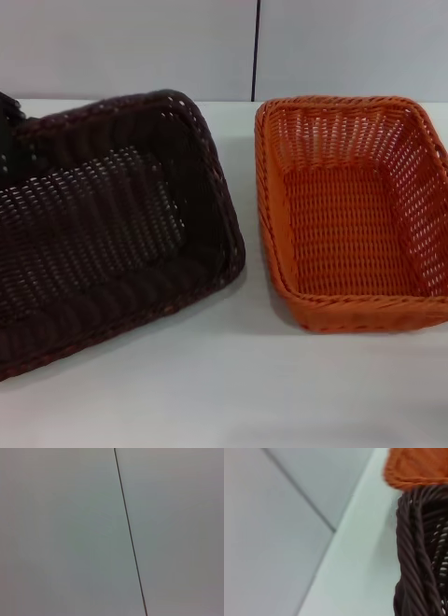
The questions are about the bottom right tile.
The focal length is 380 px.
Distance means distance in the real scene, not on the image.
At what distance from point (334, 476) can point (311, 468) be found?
5.0 cm

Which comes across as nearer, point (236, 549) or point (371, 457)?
point (236, 549)

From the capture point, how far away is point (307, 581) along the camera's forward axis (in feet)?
1.690

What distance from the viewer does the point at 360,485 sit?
583mm

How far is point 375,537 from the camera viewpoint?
1.646ft

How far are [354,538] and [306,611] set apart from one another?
0.380 feet

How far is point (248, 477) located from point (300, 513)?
10.1cm

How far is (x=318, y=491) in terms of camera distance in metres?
0.523

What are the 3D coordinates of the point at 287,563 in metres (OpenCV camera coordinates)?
(-0.062, 0.040, 0.495)

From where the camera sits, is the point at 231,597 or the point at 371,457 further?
the point at 371,457

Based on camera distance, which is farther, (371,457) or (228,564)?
(371,457)

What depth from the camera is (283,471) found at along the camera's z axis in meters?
0.462

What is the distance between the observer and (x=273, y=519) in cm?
46.7

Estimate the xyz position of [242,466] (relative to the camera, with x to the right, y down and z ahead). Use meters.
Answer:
(-0.100, -0.070, 0.413)

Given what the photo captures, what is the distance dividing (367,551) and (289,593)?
114 mm

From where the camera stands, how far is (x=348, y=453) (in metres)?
0.562

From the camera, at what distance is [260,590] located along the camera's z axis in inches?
18.42

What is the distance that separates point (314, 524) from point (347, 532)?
0.158 feet

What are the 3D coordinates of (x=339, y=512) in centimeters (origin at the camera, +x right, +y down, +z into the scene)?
(0.5, -2.9, 56.1)

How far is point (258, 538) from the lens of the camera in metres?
0.453

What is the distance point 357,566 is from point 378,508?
0.304ft
